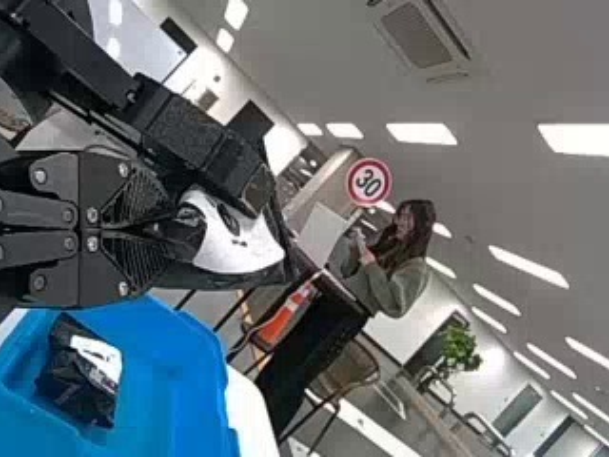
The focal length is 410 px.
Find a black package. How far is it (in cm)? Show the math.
Pixel: (78, 377)
Endpoints: (49, 361), (118, 381)
Span in the image = sqrt((118 - 49)^2 + (381 - 361)^2) = 72 px
True span ≈ 7.2 cm
Distance = focal length * true span / span in the image = 410 * 7.2 / 72 = 41.0 cm
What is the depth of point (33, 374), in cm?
38.8
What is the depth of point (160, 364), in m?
0.579
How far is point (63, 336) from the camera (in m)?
0.435
